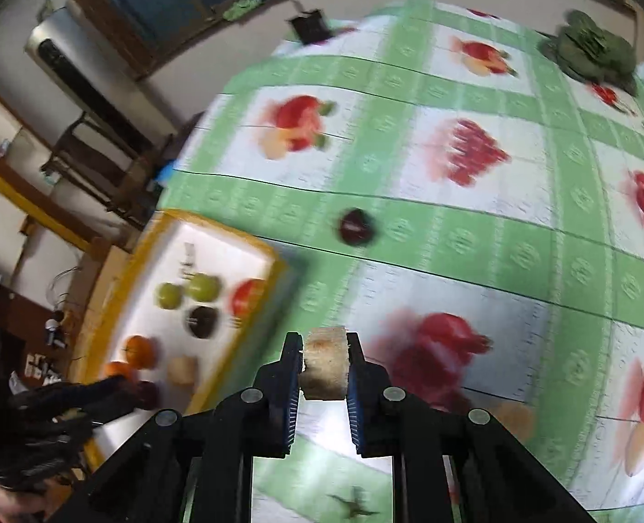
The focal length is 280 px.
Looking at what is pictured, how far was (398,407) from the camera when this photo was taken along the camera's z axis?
0.07 m

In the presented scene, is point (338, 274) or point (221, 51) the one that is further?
point (221, 51)

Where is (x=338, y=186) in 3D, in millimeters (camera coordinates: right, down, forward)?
(16, -69, 256)

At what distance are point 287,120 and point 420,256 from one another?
0.21 meters

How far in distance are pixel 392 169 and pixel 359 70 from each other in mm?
155

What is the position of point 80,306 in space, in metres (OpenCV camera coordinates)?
(-1.458, 0.257, 1.226)

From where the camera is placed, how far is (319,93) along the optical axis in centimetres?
28.7

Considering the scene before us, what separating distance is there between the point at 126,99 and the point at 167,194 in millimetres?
1618

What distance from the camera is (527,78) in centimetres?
23.5

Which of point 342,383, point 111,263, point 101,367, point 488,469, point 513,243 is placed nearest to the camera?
point 488,469

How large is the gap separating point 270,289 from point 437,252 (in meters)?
0.12

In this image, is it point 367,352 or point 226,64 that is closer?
point 367,352

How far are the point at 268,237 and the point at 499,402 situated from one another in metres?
0.23

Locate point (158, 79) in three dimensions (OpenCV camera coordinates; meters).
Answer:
(-1.064, -1.200, 1.336)

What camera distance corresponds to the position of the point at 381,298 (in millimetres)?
193

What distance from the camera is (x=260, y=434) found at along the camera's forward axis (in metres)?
0.07

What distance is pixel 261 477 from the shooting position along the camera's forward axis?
0.525 feet

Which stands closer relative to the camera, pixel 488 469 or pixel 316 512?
pixel 488 469

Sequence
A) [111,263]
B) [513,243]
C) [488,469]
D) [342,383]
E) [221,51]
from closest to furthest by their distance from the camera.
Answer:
[488,469] → [342,383] → [513,243] → [221,51] → [111,263]

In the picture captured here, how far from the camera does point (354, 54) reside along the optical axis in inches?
11.32

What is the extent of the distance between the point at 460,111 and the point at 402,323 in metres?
0.23

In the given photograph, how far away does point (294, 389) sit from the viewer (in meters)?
0.09

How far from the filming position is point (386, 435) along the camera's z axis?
6.8 centimetres
